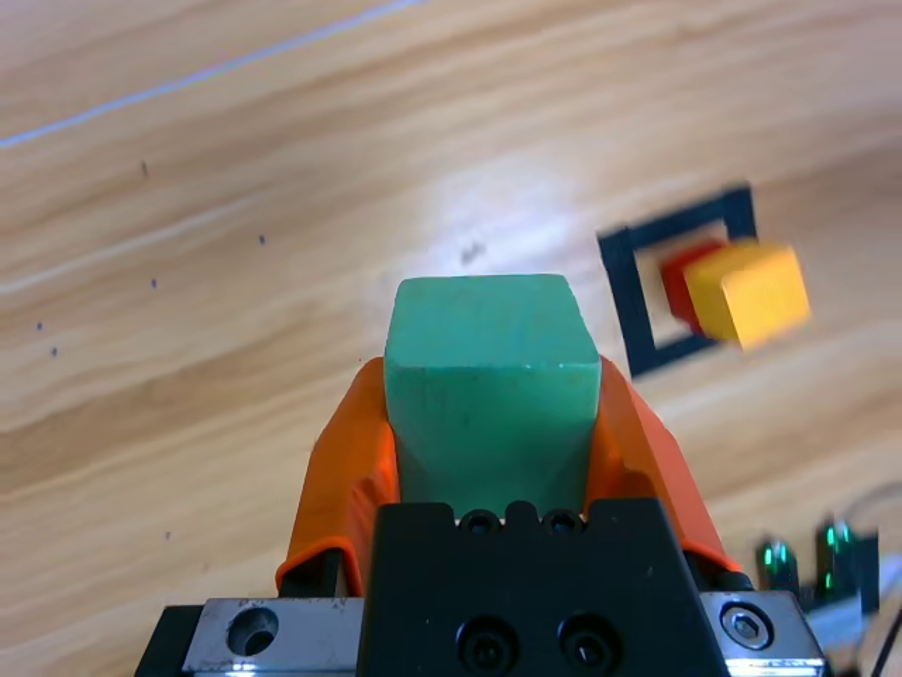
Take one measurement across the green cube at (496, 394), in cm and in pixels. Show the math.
Real size: about 4.0 cm
Opposite edges: (386, 398), (599, 392)
Size in the image = sqrt((599 - 386)^2 + (398 - 392)^2) = 213 px
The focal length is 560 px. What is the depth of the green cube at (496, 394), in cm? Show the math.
Depth = focal length * real size / size in the image = 560 * 4.0 / 213 = 10.5 cm
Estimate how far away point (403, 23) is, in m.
0.293
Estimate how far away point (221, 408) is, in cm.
34.3
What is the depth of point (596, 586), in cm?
6.6
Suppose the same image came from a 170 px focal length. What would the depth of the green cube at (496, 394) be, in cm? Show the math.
Depth = focal length * real size / size in the image = 170 * 4.0 / 213 = 3.2 cm
